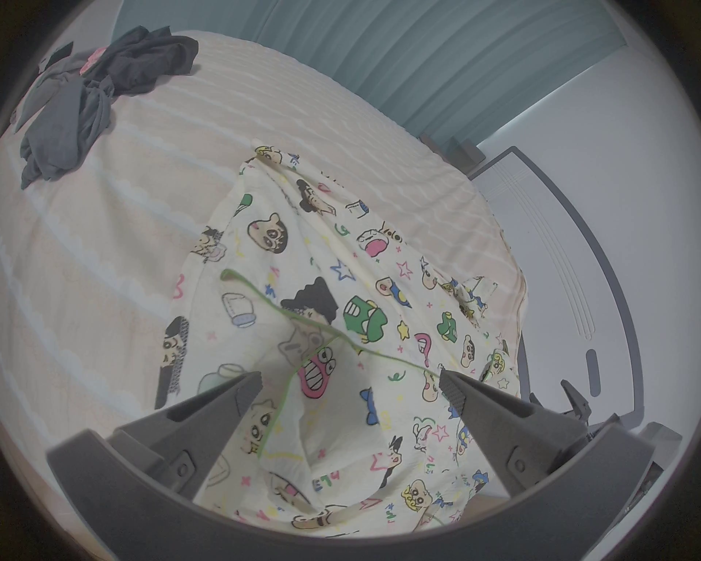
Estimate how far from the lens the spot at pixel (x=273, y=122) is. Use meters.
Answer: Approximately 0.257 meters
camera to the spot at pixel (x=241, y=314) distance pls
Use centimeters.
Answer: Approximately 13.4 centimeters
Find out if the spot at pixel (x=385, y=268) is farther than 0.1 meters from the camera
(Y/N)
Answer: Y
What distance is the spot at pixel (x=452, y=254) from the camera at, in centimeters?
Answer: Approximately 39.5 centimeters
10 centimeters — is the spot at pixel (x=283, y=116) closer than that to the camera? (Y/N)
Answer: N
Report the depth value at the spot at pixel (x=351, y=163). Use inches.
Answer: Approximately 13.2 inches
